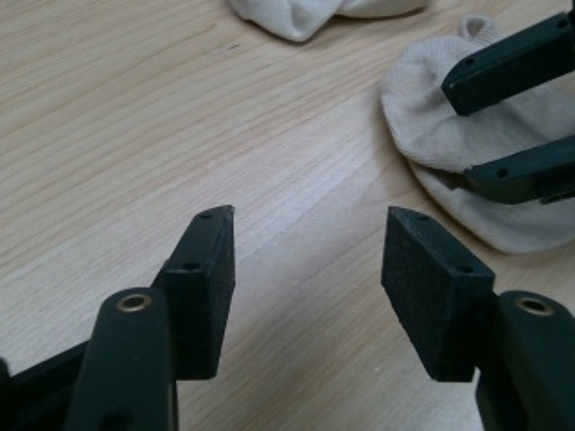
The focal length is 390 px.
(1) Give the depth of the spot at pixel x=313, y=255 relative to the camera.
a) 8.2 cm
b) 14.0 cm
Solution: b
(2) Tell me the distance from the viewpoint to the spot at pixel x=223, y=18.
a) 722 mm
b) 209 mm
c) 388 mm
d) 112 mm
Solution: b
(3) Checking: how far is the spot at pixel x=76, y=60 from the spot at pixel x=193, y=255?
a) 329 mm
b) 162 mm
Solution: b
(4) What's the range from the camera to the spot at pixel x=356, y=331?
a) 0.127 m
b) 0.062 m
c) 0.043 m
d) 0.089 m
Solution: a
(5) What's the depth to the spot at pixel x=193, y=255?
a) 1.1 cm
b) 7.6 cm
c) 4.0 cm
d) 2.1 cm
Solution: b
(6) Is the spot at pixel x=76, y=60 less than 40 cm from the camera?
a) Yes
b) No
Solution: a
